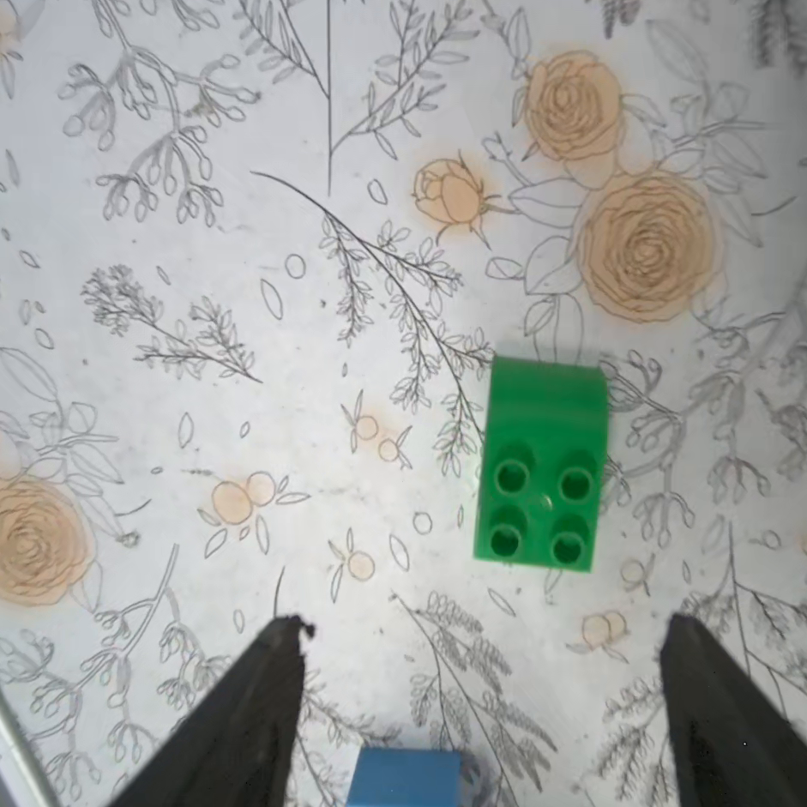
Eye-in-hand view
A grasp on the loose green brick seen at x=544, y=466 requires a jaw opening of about 31 mm.
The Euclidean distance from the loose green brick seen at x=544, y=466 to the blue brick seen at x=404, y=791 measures 104 mm.
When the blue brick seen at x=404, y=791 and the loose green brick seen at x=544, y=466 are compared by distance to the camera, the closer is the loose green brick.
